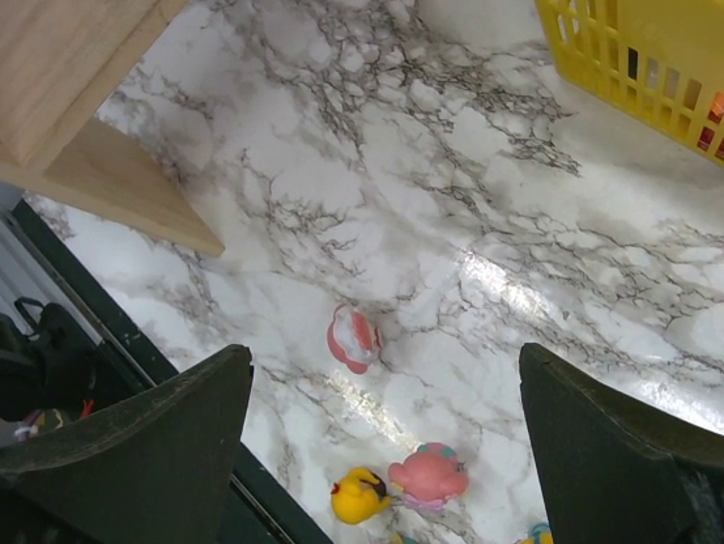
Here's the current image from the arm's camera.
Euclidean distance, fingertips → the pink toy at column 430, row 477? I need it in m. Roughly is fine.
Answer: Approximately 0.26 metres.
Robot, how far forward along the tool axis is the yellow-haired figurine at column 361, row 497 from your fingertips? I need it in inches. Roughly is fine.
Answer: Approximately 2 inches.
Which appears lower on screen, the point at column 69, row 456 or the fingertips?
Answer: The point at column 69, row 456.
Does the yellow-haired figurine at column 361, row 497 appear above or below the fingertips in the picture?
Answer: Below.
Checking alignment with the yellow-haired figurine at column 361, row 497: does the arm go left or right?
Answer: Left.
